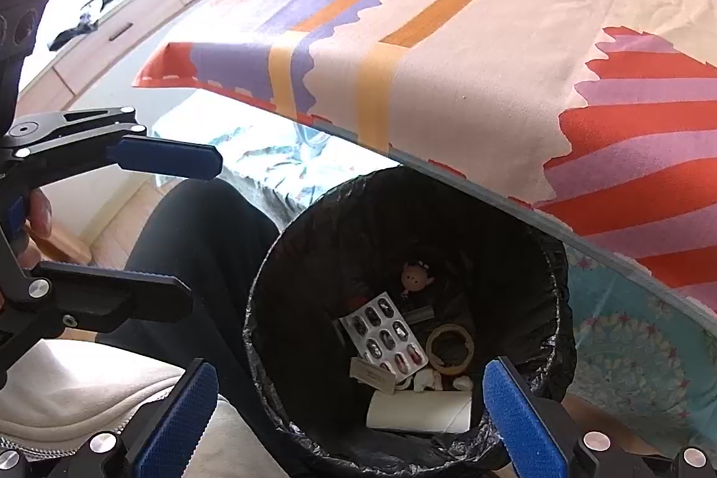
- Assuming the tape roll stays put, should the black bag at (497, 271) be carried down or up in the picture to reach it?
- down
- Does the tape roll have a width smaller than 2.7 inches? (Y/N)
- Y
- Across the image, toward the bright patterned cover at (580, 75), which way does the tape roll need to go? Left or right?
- right
